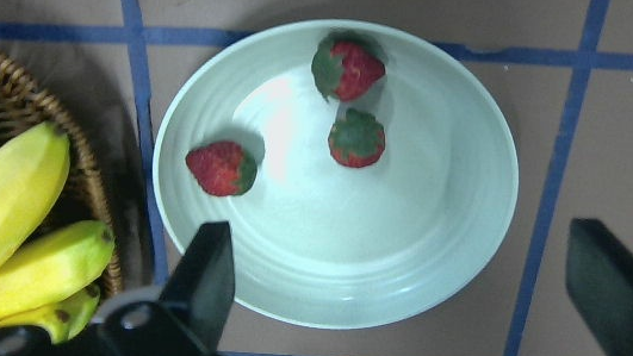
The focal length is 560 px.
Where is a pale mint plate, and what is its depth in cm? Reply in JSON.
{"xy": [342, 248], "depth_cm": 34.1}
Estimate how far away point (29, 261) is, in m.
0.282
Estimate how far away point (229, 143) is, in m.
0.303
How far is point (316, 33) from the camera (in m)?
0.273
